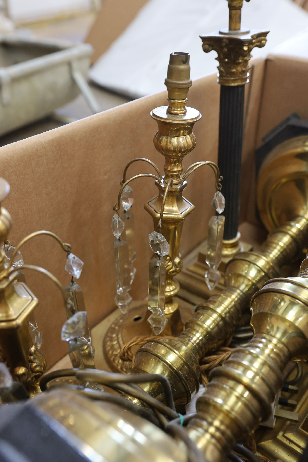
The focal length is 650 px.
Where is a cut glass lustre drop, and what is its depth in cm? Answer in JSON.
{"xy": [214, 250], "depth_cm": 78.3}
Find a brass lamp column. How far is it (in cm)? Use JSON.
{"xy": [174, 152], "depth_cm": 69.1}
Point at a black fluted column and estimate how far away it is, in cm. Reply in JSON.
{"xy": [230, 153], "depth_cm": 86.4}
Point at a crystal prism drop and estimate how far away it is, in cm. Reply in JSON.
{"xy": [76, 304], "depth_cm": 64.3}
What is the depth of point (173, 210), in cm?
71.3
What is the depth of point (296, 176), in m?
0.914
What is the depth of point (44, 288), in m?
0.789
